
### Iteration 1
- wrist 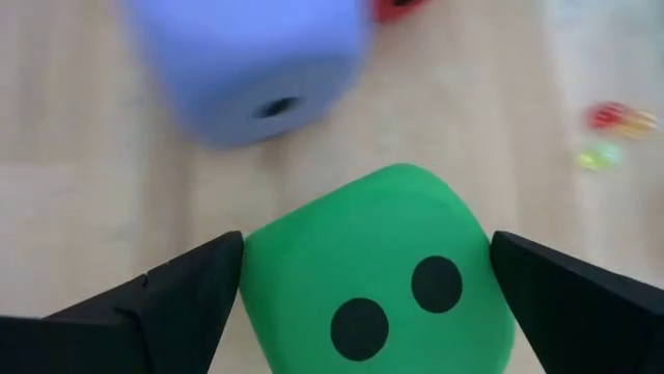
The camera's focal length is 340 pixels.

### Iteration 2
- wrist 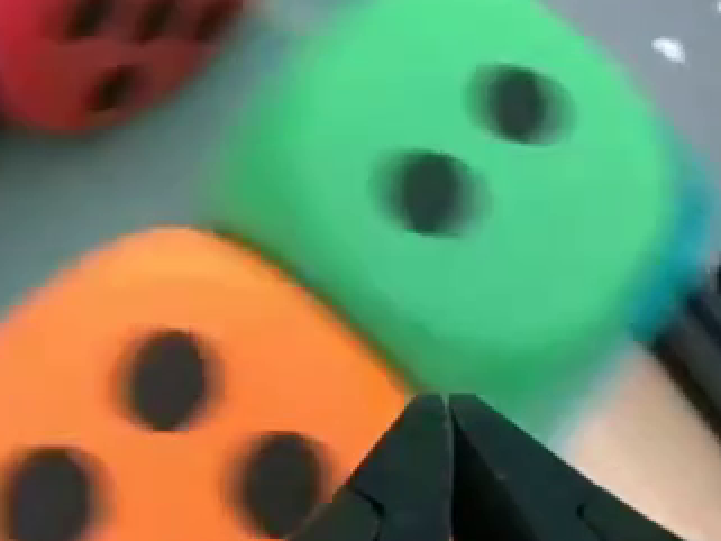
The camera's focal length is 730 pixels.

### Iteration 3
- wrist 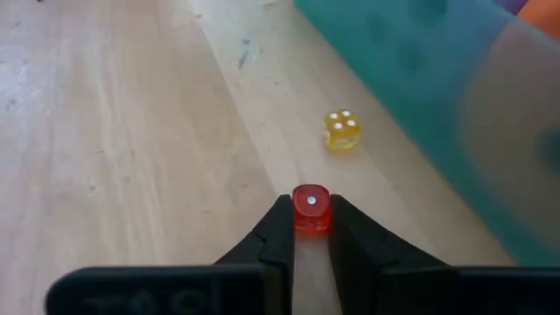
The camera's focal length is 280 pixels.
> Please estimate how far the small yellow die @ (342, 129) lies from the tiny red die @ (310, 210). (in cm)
4.9
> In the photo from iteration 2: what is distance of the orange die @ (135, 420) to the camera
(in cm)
12.7
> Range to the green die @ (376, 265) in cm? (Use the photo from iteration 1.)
9.7
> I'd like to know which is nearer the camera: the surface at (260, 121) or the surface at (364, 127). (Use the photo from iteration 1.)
surface at (260, 121)
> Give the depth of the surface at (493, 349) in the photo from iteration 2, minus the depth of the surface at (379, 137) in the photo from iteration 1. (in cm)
-4.3
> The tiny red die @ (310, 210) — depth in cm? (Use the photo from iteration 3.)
10.2
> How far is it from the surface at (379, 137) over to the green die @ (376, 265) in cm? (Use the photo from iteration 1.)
9.1
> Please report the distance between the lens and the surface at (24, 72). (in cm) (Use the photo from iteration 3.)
18.5
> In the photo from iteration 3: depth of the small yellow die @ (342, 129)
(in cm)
13.4
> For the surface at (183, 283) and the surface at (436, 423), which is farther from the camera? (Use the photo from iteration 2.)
surface at (183, 283)
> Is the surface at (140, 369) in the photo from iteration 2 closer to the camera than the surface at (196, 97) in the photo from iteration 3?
yes
